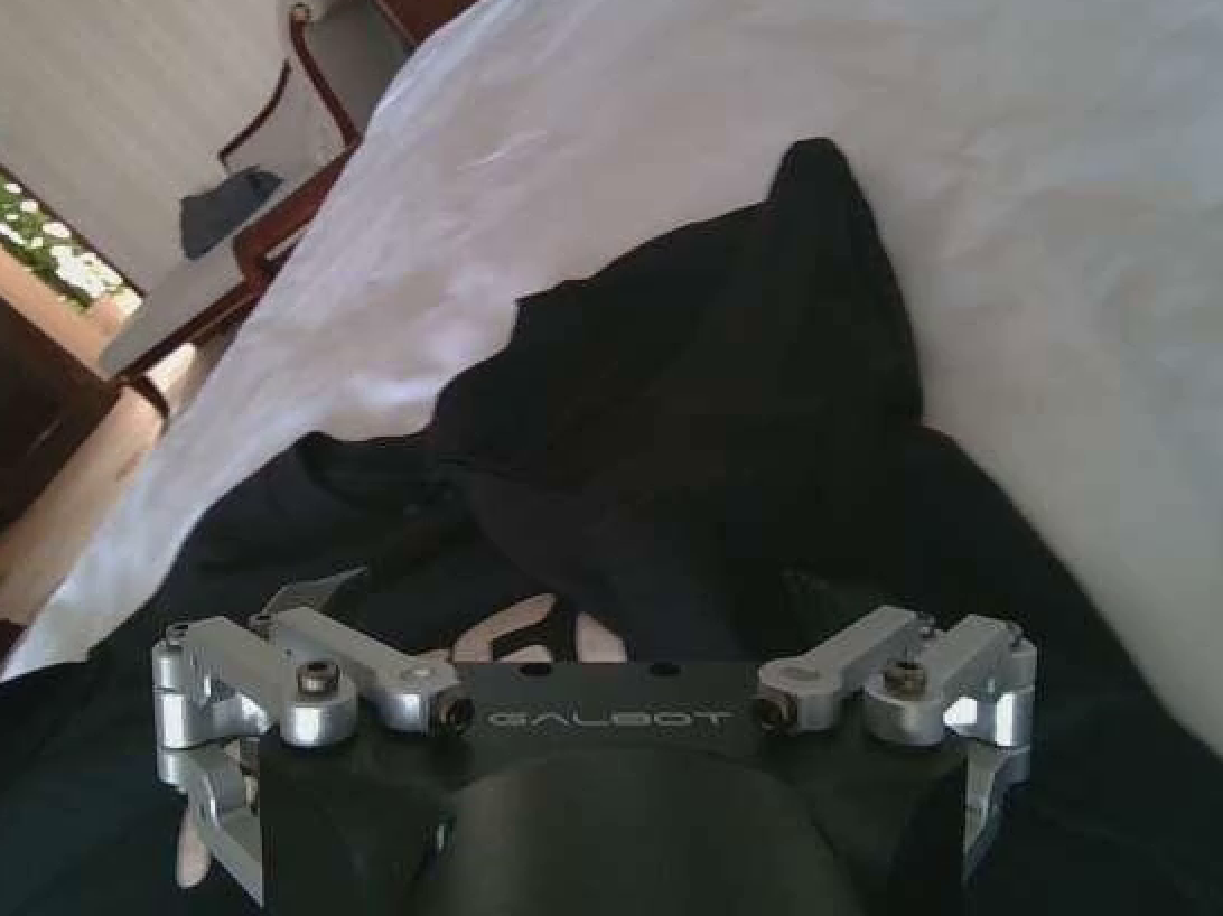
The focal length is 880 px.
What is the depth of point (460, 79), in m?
0.965
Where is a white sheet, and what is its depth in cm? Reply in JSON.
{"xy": [1018, 25], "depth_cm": 34.0}
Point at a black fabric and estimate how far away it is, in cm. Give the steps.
Pixel: (216, 211)
Endpoints: (181, 235), (267, 170)
Size in pixels = √((267 - 181)² + (235 - 170)²) = 108 px
True size ≈ 44.8 cm
Distance = focal length · true size / size in pixels = 880 · 44.8 / 108 = 365.0 cm
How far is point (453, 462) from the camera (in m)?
0.385
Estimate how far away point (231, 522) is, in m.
0.457
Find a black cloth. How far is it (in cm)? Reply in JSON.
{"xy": [693, 451], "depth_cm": 27.1}
